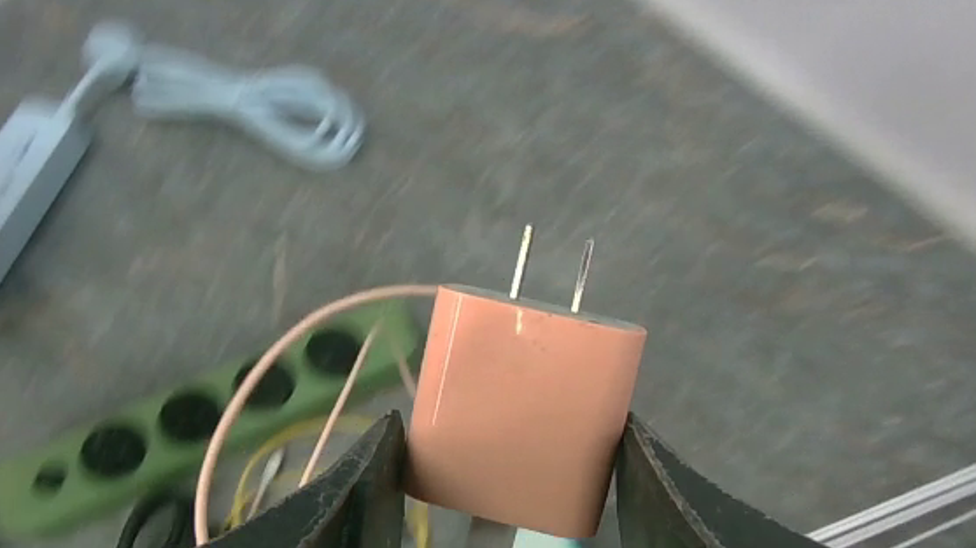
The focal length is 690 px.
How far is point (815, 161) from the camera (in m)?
0.530
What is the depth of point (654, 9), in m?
0.590
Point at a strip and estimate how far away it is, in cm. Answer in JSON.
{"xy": [193, 421], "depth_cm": 39.6}
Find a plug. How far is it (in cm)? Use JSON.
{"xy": [526, 403], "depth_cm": 13.4}
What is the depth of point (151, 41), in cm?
55.2
